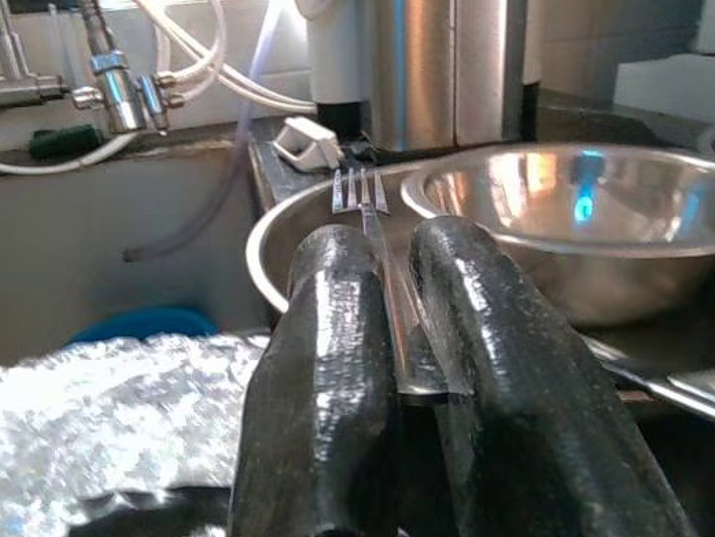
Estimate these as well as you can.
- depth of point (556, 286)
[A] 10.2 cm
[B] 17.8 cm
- B
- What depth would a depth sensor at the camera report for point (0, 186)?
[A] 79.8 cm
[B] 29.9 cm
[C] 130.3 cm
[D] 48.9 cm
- D
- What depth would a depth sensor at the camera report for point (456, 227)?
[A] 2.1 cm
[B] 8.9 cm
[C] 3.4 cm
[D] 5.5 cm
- B
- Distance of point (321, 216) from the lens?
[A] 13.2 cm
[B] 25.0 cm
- B
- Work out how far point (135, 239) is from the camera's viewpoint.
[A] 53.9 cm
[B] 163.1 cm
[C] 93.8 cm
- A
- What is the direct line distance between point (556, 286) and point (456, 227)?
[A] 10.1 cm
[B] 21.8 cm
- A
